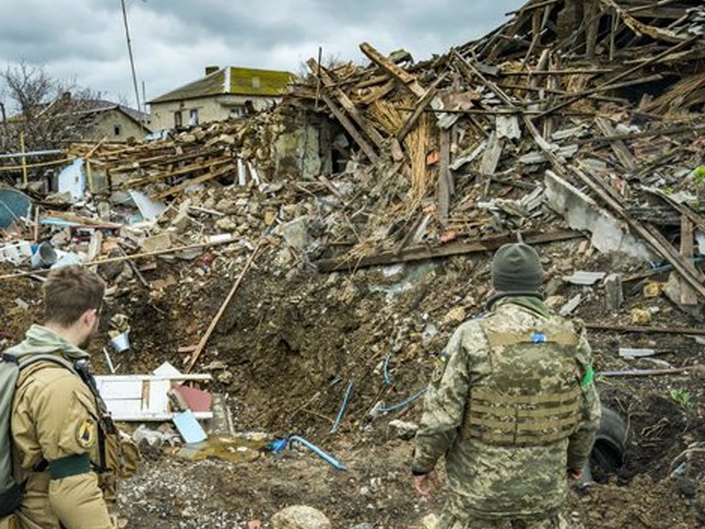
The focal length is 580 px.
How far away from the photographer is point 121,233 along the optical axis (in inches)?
439

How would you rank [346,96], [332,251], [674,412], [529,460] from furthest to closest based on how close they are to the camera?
[346,96]
[332,251]
[674,412]
[529,460]

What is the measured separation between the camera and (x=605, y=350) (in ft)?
17.8

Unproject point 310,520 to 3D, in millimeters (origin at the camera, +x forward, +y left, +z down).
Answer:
(3656, 270, 1625)

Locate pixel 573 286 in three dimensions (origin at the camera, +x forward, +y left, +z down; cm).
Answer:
(627, -225, 23)

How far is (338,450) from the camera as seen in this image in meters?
5.18

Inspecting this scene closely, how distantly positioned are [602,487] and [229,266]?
689 centimetres

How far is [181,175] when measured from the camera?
13.8m

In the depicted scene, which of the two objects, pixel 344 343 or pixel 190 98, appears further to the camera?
pixel 190 98

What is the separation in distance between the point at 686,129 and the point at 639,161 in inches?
34.8

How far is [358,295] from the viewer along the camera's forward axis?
7.66 metres

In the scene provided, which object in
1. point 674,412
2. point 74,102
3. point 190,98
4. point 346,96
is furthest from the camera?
point 190,98

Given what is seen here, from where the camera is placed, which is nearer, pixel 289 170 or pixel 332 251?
pixel 332 251

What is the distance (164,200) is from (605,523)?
37.9ft

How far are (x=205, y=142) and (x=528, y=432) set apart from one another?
42.3 feet

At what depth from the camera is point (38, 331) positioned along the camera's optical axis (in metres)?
1.81

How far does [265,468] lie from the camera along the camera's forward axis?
15.4 feet

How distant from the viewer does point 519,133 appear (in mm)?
8382

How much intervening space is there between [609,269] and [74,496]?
5.73m

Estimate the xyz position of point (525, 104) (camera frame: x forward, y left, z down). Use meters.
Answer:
(8.80, -2.47, -2.31)

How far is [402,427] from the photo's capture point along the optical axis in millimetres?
5044

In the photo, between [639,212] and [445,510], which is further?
[639,212]

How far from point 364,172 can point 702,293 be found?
6.02m
